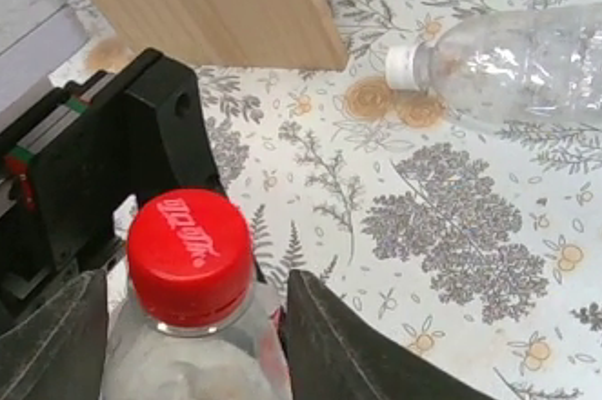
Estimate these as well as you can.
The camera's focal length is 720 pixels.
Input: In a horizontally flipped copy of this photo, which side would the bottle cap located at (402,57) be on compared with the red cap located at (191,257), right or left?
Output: Left.
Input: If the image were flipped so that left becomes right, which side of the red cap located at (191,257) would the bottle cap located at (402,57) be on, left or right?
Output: Left.
